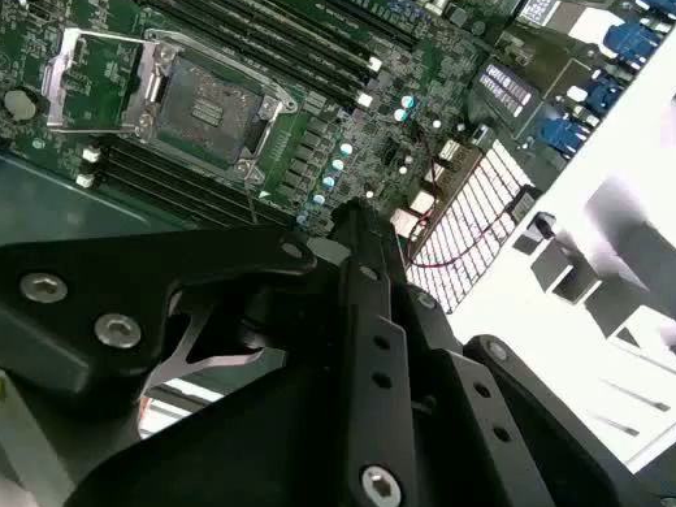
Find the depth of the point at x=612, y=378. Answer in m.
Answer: 0.476 meters
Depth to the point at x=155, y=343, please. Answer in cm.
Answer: 7.5 centimeters
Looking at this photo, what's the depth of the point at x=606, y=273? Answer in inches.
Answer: 16.3 inches
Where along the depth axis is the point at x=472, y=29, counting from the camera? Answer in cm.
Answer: 31.2 centimeters
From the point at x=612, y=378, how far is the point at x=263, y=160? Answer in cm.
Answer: 37.5 centimeters
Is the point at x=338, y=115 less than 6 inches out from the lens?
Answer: no
